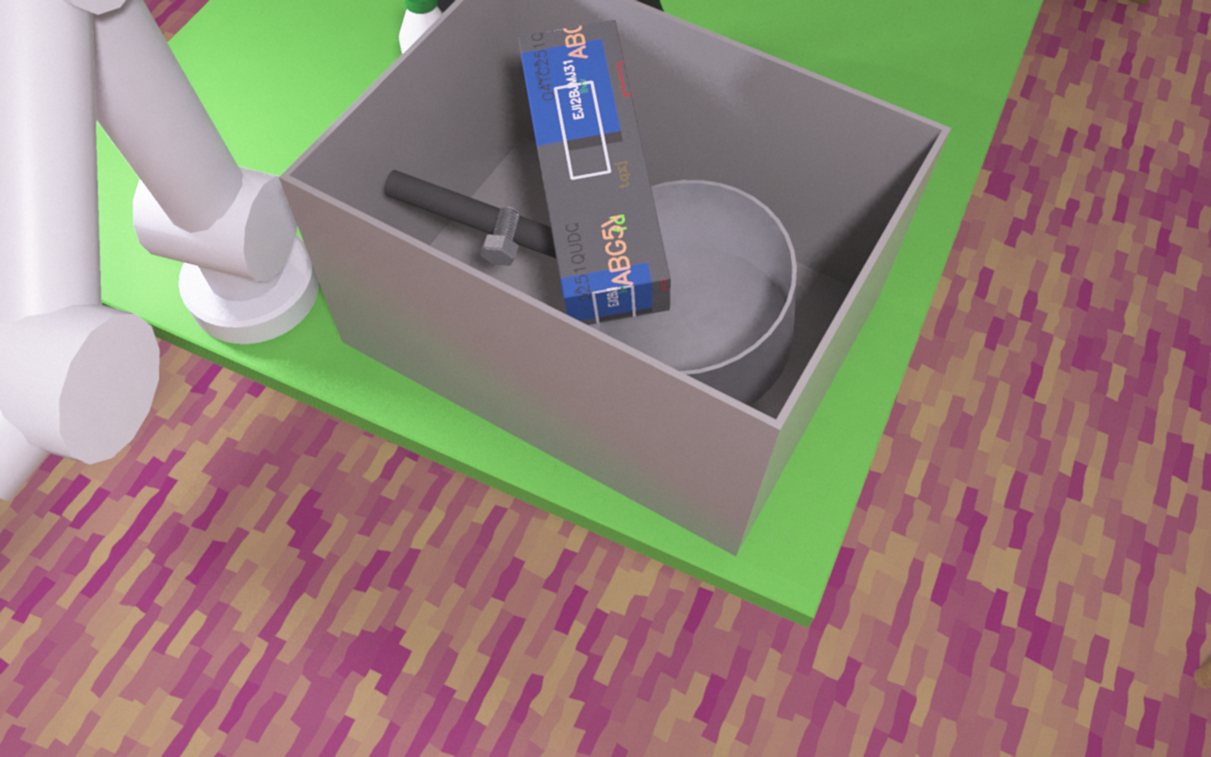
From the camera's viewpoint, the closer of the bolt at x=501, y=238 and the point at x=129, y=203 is the bolt at x=501, y=238.
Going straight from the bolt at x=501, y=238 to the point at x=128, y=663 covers 1.06 m.
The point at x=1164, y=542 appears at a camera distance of 1.58 m.
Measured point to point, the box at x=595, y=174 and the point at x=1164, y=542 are 1.28 m apart.
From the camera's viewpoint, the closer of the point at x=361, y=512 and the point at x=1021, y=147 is the point at x=361, y=512.
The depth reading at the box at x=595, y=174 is 0.73 m.
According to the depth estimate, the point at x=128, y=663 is 1.46 m from the camera.
